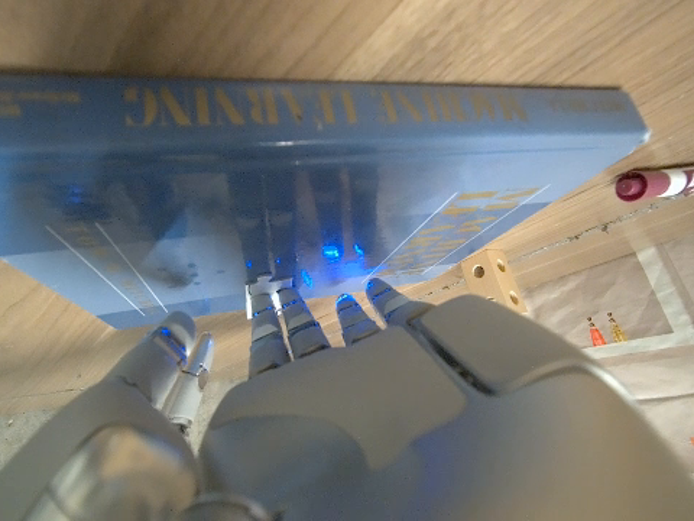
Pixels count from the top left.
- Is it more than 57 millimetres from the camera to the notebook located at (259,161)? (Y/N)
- Y
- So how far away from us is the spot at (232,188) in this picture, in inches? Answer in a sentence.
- In camera coordinates, the spot at (232,188) has a depth of 3.9 inches.
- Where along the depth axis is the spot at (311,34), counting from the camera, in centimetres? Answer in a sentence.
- The estimated depth of the spot at (311,34) from the camera is 8.7 centimetres.
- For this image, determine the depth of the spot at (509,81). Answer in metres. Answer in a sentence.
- Seen from the camera, the spot at (509,81) lies at a depth of 0.126 metres.
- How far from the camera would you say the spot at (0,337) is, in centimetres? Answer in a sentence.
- The camera sees the spot at (0,337) at a depth of 20.1 centimetres.
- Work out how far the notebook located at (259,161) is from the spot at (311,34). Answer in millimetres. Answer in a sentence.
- The real-world distance between the notebook located at (259,161) and the spot at (311,34) is approximately 34 millimetres.
